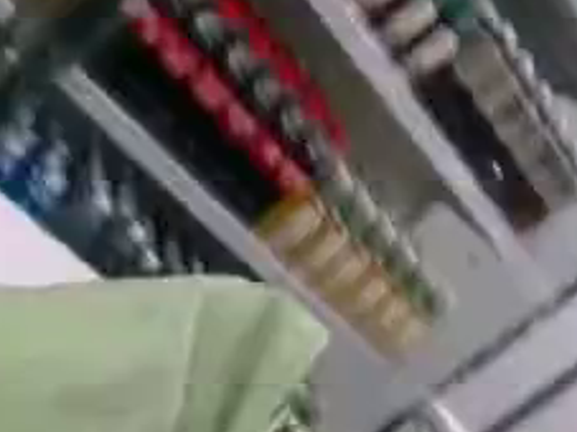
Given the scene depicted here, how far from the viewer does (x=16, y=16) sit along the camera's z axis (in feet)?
3.74

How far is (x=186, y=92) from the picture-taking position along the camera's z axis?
4.317 feet

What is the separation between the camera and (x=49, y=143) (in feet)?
4.58

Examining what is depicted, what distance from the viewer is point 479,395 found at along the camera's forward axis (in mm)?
2689

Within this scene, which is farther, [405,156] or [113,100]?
[405,156]

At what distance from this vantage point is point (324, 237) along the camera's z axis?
1493 mm

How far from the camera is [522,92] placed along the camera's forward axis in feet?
4.95

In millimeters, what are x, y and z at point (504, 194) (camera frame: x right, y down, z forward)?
(406, -37, 1635)

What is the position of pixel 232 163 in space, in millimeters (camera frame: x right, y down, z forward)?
(-96, -84, 1399)

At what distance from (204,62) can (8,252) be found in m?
0.85

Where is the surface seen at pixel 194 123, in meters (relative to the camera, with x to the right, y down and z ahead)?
(-0.153, -0.145, 1.348)

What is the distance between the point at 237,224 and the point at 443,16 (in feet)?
1.55

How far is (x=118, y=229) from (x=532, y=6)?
3.006 feet

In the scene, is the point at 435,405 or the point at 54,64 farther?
the point at 435,405

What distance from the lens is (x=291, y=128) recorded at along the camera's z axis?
139.1cm

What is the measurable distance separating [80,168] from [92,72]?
9.32 inches

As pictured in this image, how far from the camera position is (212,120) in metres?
1.35

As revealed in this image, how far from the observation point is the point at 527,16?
1.75 m

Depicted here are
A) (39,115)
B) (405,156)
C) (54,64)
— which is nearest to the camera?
(54,64)

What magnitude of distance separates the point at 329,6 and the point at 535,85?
1.442 ft

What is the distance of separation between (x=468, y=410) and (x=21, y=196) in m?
1.87

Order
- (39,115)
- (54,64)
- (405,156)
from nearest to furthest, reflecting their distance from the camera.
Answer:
(54,64) → (39,115) → (405,156)
